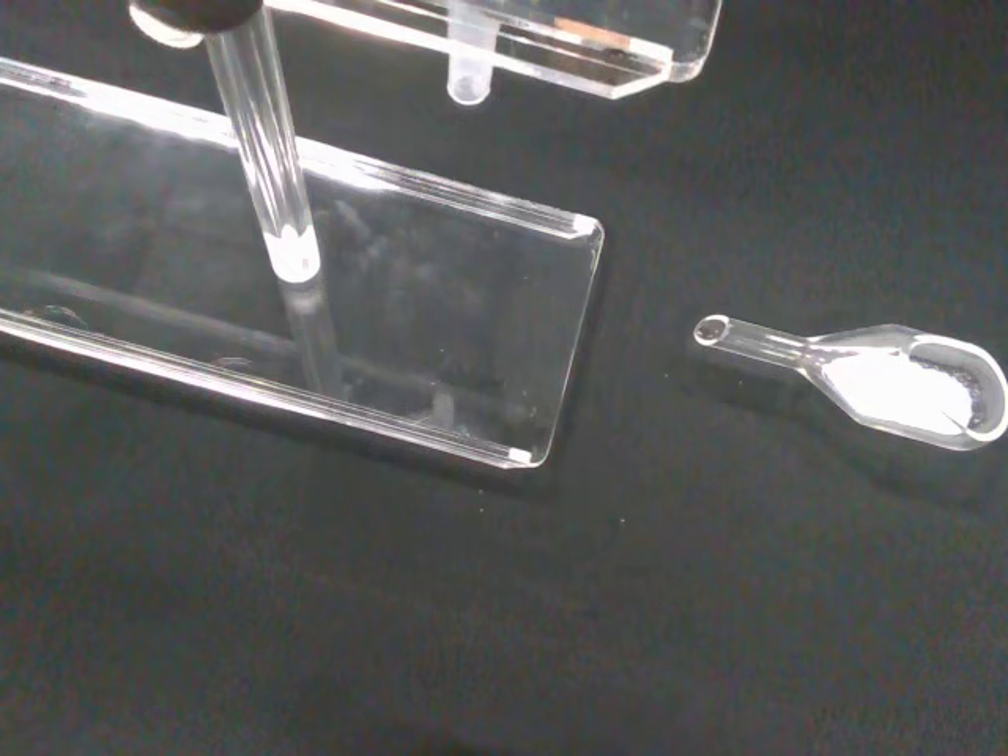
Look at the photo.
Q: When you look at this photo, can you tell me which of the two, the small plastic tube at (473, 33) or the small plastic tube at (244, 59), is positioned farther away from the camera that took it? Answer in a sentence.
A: It's the small plastic tube at (244, 59).
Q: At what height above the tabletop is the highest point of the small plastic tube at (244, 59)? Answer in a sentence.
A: Its top is 4.7 inches up.
